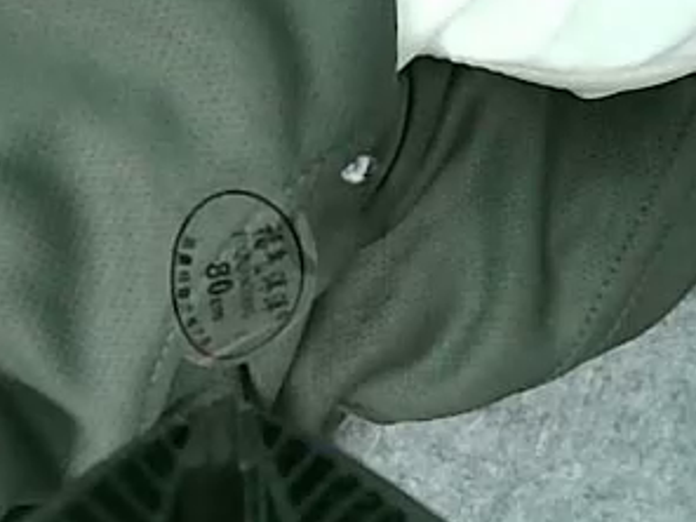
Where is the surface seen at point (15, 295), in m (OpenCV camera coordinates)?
(-0.049, 0.005, 0.156)

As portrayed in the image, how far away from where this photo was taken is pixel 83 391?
16.7 centimetres

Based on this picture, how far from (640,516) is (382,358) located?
69mm

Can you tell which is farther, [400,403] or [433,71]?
[400,403]

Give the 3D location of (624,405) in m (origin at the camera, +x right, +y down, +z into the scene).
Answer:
(0.057, 0.030, 0.223)

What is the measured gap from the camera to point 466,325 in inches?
7.98

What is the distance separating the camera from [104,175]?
15.2 centimetres

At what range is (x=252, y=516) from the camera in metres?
0.12

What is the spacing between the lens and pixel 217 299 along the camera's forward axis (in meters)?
0.16

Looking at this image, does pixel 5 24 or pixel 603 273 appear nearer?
pixel 5 24

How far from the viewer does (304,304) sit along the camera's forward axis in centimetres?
17.2

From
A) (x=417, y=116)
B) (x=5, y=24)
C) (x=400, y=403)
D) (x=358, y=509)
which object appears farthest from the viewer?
(x=400, y=403)

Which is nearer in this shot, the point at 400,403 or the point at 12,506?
the point at 12,506

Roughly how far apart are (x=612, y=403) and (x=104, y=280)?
0.378ft

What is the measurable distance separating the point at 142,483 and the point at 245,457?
0.53 inches

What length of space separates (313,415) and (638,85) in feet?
0.29

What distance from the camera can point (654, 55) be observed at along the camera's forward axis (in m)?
0.19

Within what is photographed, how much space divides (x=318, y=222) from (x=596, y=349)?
7.2 centimetres

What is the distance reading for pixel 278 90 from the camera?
0.505ft

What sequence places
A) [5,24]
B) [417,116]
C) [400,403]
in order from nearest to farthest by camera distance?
[5,24] → [417,116] → [400,403]

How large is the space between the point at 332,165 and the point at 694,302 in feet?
0.31

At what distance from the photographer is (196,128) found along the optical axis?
153mm

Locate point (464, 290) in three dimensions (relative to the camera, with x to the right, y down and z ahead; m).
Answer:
(0.022, 0.006, 0.201)
